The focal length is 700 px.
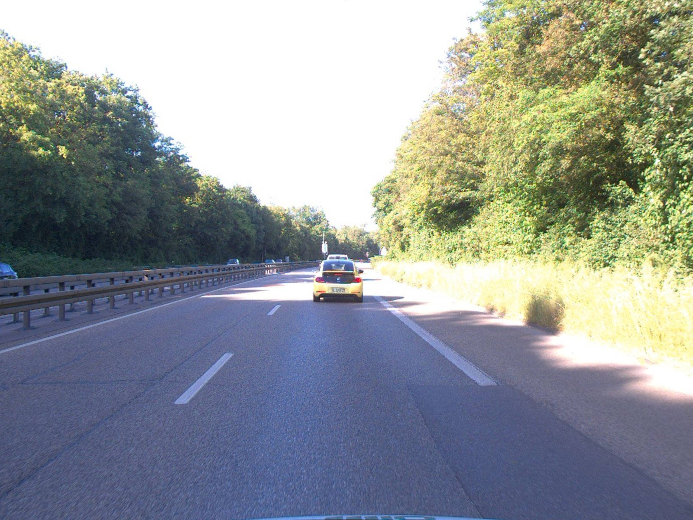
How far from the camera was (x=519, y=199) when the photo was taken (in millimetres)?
30454

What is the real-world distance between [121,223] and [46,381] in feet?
208

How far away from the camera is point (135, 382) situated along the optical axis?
8346mm

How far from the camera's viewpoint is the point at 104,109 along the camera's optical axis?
73.9 metres

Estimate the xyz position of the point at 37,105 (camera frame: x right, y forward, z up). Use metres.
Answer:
(-24.15, 54.41, 11.48)

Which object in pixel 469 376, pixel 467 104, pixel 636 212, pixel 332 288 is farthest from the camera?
pixel 467 104

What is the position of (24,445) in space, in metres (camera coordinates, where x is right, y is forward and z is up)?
(-2.57, 5.56, -1.41)

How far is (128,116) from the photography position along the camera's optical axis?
247 feet

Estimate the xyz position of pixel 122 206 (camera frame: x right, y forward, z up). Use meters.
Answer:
(-22.32, 69.52, 5.05)

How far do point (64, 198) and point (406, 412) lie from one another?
171 feet

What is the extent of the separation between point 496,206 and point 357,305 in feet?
52.5

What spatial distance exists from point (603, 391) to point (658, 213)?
1194cm

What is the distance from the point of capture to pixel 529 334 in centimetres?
1474

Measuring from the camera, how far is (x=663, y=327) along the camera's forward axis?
10.9 m

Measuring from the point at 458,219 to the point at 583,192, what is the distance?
21.8m

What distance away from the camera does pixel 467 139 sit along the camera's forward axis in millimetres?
37814

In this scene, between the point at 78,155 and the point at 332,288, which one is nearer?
the point at 332,288

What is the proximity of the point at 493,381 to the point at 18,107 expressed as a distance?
53.9m

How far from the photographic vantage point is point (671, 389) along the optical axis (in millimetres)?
8439

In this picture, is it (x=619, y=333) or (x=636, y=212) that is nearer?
(x=619, y=333)

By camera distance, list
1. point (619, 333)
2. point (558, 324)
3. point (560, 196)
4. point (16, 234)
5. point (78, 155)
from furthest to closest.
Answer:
point (78, 155) > point (16, 234) > point (560, 196) > point (558, 324) > point (619, 333)

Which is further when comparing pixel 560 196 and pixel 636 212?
pixel 560 196

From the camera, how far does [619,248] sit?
777 inches
